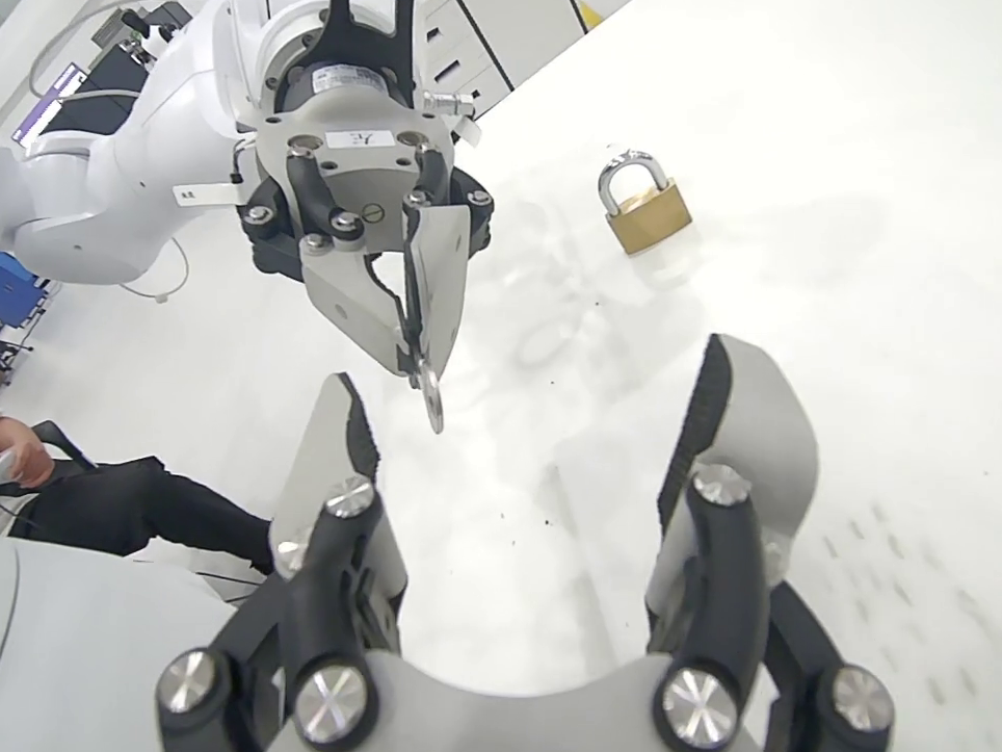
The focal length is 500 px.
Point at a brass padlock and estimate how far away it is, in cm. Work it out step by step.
Position in the image: (654, 214)
Opposite edges: (607, 216), (671, 181)
Apparent size = √((671 − 607)² + (216 − 181)²) = 73 px
True size ≈ 4.1 cm
Distance from the camera = focal length × true size / apparent size = 500 × 4.1 / 73 = 28.1 cm
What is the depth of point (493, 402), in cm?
32.4
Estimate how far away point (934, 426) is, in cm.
18.3
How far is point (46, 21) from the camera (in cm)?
417.3
